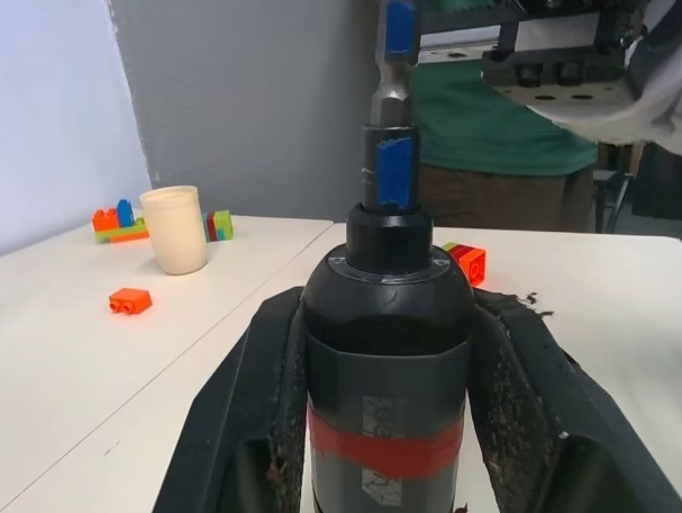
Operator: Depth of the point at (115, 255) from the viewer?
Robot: 0.584 meters
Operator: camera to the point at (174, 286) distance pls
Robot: 0.476 meters
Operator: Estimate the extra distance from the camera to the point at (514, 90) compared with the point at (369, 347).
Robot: 0.051 meters
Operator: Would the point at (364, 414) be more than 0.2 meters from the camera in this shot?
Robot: No
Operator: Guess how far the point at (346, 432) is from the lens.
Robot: 0.083 meters
